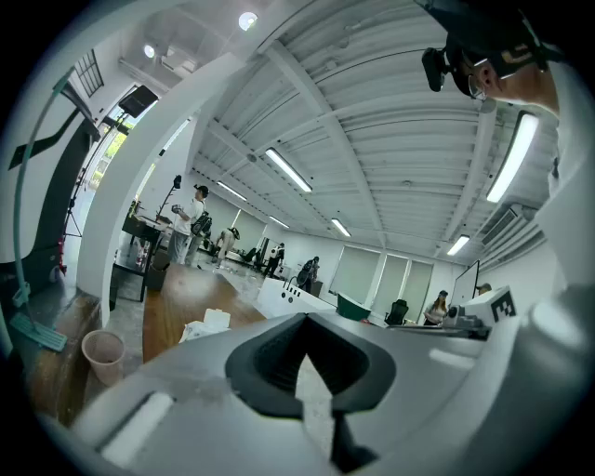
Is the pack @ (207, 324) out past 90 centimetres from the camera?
Nope.
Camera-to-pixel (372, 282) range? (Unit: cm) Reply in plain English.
Around 411 centimetres.
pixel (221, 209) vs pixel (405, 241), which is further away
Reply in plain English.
pixel (221, 209)
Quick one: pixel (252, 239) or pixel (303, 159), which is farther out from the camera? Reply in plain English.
pixel (252, 239)
